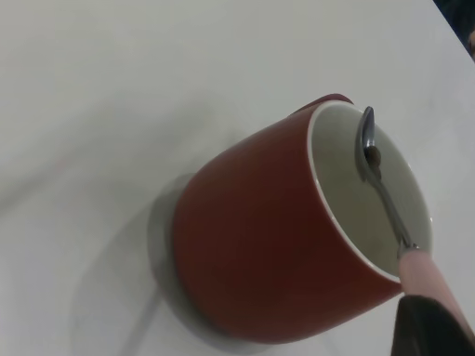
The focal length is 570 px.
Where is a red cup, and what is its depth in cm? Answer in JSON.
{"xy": [269, 265], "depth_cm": 21.6}
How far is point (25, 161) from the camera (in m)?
0.228
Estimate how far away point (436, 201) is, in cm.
46.5
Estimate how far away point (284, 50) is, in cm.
40.2
